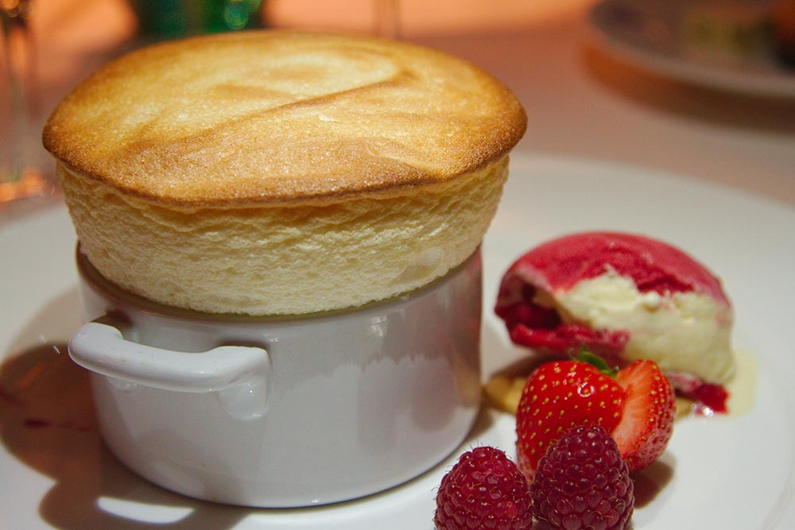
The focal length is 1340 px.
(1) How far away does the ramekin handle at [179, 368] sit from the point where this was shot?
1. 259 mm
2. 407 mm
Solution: 1
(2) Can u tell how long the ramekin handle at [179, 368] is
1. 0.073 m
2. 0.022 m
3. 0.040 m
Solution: 3
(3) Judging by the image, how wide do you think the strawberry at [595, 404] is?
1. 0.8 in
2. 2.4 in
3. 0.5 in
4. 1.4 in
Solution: 4
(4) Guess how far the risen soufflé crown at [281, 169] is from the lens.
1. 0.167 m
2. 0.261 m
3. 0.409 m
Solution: 2
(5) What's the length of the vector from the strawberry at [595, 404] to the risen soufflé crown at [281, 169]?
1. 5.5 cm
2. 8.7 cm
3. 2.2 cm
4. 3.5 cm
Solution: 2
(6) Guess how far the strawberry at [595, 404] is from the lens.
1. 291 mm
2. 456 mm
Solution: 1
